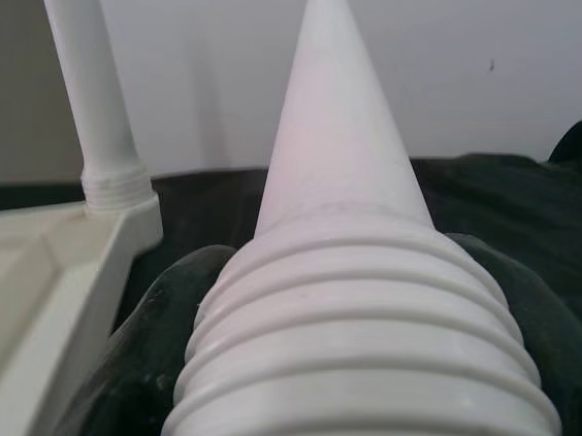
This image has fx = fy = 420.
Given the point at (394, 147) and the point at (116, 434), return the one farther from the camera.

The point at (394, 147)

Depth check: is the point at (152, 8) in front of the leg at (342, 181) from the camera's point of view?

No

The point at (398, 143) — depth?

9.0 centimeters

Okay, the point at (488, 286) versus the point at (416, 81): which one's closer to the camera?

The point at (488, 286)

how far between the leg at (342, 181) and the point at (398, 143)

2.4 centimeters

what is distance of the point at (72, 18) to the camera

26.1 centimeters

